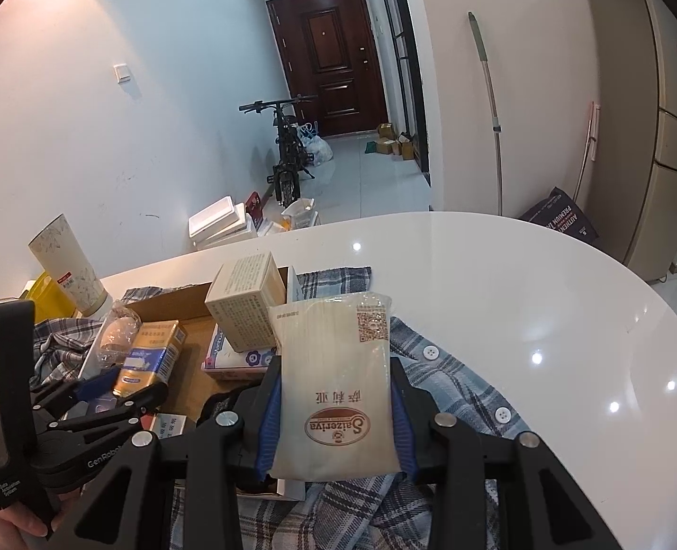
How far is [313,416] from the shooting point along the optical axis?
0.10 m

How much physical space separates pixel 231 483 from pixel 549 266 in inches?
13.47

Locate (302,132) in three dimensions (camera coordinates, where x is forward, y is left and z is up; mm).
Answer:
(2600, 339, 1400)

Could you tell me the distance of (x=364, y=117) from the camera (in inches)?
135.82

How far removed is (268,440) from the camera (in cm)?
7.4

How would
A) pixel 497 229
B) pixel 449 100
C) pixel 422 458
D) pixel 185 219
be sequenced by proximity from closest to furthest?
1. pixel 422 458
2. pixel 497 229
3. pixel 449 100
4. pixel 185 219

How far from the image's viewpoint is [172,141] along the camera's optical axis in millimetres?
1168

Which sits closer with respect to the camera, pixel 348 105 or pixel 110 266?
pixel 110 266

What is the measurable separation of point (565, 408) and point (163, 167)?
1.51m

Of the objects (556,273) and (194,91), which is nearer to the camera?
(556,273)

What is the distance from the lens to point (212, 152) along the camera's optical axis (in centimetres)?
155.7

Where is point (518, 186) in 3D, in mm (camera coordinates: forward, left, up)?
(1214, -903, 452)

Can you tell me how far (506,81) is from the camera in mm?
907

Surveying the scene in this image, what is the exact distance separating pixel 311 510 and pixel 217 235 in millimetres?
1314

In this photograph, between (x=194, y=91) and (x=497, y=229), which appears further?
(x=194, y=91)

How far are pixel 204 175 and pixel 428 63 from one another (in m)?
1.31

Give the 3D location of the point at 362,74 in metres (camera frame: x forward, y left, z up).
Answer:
(3.083, -0.322, 2.573)

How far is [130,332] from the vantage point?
24.0 centimetres

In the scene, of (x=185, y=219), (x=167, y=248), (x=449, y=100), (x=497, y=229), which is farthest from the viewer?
(x=185, y=219)

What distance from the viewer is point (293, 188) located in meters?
1.77

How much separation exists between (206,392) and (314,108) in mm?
3951

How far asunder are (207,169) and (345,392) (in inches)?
68.14

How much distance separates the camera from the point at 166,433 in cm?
16.3
